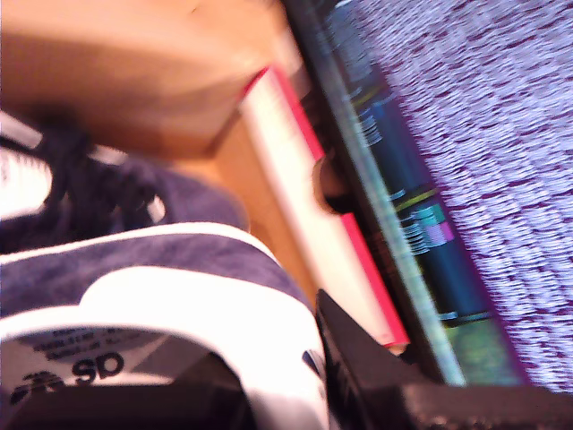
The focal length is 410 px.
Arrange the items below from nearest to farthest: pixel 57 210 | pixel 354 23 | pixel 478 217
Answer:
pixel 57 210, pixel 478 217, pixel 354 23

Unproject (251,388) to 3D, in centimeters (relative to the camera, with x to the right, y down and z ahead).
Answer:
(-0.8, 3.2, 7.5)

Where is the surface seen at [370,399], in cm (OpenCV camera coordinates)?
(1.4, 3.3, 7.2)

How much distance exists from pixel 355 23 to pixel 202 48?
4.25 inches

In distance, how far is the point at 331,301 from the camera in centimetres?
12.2

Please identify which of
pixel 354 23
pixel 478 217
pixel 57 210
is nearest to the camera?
pixel 57 210

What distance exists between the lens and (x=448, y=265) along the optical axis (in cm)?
24.1

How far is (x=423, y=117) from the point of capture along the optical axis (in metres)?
0.250

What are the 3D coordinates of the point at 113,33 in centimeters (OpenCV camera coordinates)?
(-9.3, -9.5, 21.4)

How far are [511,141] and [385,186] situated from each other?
0.076 meters

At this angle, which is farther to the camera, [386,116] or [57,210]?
[386,116]

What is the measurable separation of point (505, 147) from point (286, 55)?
6.40 inches

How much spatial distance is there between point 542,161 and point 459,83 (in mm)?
64

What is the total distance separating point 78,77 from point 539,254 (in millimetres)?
259

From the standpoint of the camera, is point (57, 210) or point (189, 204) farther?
point (189, 204)

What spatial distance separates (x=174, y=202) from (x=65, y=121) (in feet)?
0.255

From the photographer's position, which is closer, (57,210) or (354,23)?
(57,210)

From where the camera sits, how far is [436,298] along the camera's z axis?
24.6 cm

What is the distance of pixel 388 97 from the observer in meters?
0.266

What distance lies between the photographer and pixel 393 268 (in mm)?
258

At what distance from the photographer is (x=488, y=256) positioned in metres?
0.226

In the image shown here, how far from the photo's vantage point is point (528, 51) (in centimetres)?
21.4

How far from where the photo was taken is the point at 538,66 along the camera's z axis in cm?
21.1
